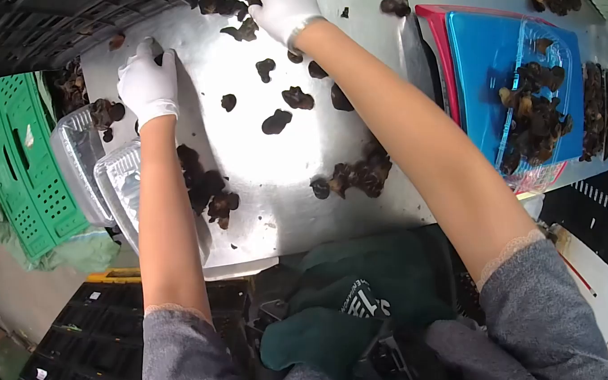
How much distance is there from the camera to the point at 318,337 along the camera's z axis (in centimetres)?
20.9

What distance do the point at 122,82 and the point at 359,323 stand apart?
41.2 cm

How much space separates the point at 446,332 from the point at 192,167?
0.413 meters

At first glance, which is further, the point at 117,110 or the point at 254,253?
the point at 254,253

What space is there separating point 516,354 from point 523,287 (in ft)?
0.173

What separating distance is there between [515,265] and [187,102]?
1.464ft

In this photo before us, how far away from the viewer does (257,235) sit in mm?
464

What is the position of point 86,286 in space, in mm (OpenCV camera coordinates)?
(-1446, 618, 1320)

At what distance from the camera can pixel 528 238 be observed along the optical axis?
154 mm

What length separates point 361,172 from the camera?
1.352ft

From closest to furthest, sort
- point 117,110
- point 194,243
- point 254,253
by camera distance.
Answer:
point 194,243 → point 117,110 → point 254,253

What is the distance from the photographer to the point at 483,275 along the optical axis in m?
0.177

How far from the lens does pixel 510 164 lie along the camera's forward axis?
0.299m

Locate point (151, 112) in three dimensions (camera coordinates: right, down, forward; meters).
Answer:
(-0.182, -0.096, 0.287)

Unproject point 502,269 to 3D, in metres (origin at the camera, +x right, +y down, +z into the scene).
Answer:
(0.148, 0.055, 0.159)

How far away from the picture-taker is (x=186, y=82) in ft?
1.217

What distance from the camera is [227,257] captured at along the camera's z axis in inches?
18.99

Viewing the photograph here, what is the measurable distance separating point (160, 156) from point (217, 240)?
0.217 metres

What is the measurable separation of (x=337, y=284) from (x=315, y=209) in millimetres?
132

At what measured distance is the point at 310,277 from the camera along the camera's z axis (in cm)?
40.4

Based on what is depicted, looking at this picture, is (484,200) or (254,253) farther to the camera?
(254,253)

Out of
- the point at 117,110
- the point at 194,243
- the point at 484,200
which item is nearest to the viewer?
the point at 484,200
